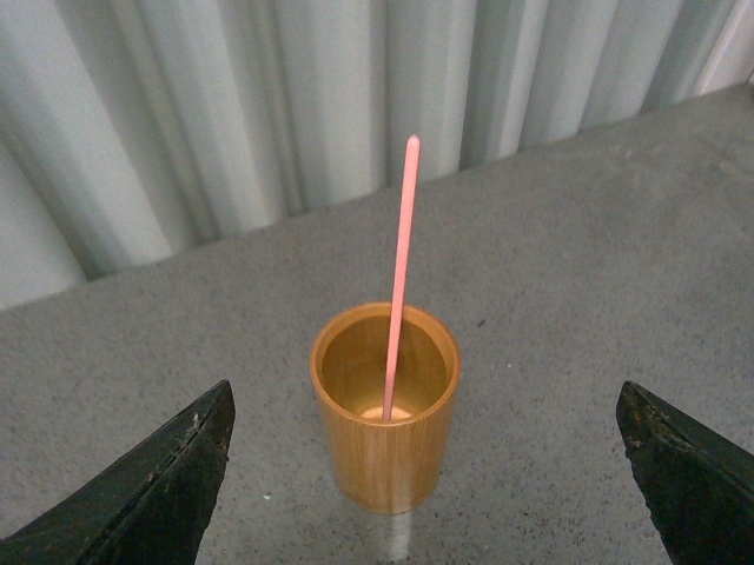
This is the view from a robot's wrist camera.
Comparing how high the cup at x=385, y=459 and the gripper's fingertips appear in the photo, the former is lower.
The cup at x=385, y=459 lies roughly 0.167 metres from the fingertips.
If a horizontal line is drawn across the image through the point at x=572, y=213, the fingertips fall below it.
